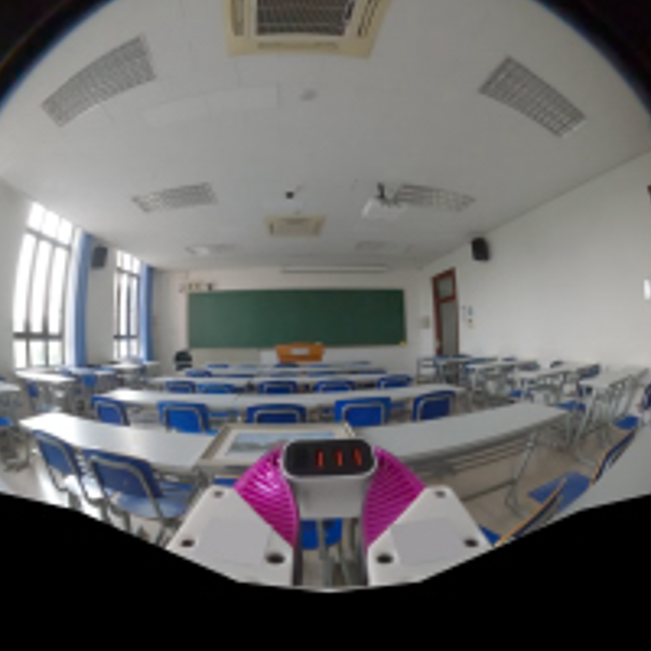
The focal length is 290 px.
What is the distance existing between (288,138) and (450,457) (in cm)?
272.5

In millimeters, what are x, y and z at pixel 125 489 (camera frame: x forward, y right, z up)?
(762, -804, -645)

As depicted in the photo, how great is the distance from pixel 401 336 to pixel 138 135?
7095mm

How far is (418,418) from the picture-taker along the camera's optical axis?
1825mm

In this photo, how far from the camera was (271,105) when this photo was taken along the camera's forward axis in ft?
5.667

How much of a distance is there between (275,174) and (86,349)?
13.932ft

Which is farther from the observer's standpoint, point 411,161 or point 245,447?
point 411,161

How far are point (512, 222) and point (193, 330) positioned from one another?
7.302 m

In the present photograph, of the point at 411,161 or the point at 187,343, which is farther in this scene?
the point at 187,343

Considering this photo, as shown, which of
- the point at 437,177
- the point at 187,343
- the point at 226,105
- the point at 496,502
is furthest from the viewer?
the point at 187,343

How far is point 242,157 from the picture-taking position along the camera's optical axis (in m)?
2.478

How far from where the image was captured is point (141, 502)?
3.122ft

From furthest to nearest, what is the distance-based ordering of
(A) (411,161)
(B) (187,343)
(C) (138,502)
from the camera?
(B) (187,343), (A) (411,161), (C) (138,502)

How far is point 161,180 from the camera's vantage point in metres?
2.559

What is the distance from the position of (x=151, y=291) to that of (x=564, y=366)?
8536 millimetres

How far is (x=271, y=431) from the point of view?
1.248 m

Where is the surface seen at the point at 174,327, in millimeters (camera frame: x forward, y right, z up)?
(6606, -3891, -16)

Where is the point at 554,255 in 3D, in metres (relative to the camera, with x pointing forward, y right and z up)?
(2.984, 3.294, 1.044)

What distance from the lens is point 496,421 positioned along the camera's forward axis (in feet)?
3.914

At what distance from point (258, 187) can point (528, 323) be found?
14.485 ft

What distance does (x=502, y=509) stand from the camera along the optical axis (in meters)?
1.344

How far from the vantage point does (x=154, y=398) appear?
188.0 centimetres
